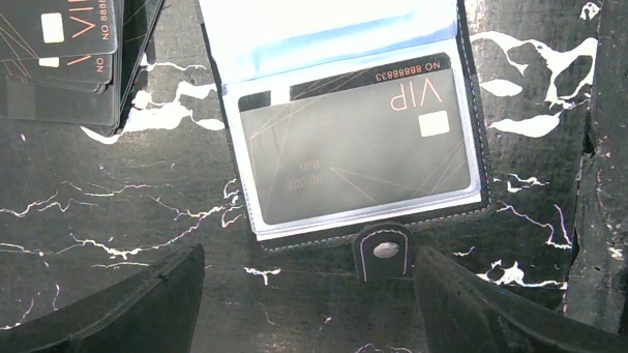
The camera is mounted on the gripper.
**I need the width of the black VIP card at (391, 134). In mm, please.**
53 mm

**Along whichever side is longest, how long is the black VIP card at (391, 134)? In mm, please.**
85 mm

